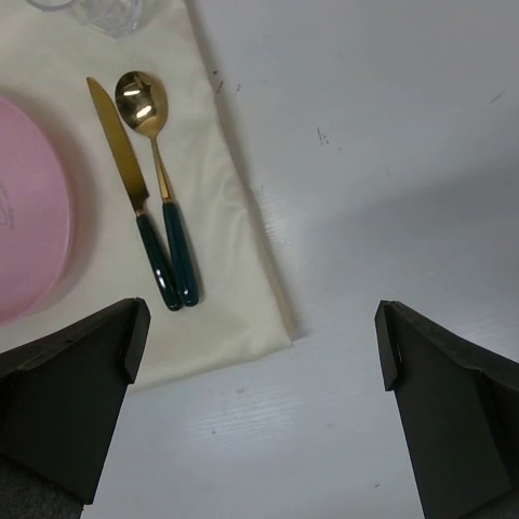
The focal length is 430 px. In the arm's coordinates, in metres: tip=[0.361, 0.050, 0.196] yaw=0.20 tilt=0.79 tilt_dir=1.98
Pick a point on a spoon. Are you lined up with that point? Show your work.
Spoon: pixel (141, 94)
Going straight down, the gripper lands at: (320, 257)
Error right in the picture ≈ -0.133 m
Error up in the picture ≈ 0.122 m
Picture right, in the arm's axes = (cos(yaw), sin(yaw)) = (cos(0.20), sin(0.20)) = (0.980, 0.199)
Picture up, in the arm's axes = (-sin(yaw), cos(yaw)) = (-0.199, 0.980)
Move = error right · picture right + error up · picture up = -0.133 · (0.980, 0.199) + 0.122 · (-0.199, 0.980) = (-0.155, 0.093) m
Goal = tip + move = (0.361, 0.050) + (-0.155, 0.093) = (0.206, 0.143) m
Distance to move = √((-0.155)² + 0.093²) = 0.181 m
Lined up (within 0.02 m)? 0.181 ≥ 0.02, so no
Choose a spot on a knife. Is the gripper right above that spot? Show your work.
Knife: pixel (119, 143)
Going straight down, the gripper lands at: (320, 257)
Error right in the picture ≈ -0.159 m
Error up in the picture ≈ 0.088 m
Picture right, in the arm's axes = (cos(yaw), sin(yaw)) = (cos(0.20), sin(0.20)) = (0.980, 0.199)
Picture up, in the arm's axes = (-sin(yaw), cos(yaw)) = (-0.199, 0.980)
Move = error right · picture right + error up · picture up = -0.159 · (0.980, 0.199) + 0.088 · (-0.199, 0.980) = (-0.173, 0.055) m
Goal = tip + move = (0.361, 0.050) + (-0.173, 0.055) = (0.188, 0.105) m
Distance to move = √((-0.173)² + 0.055²) = 0.182 m
Lined up (within 0.02 m)? 0.182 ≥ 0.02, so no
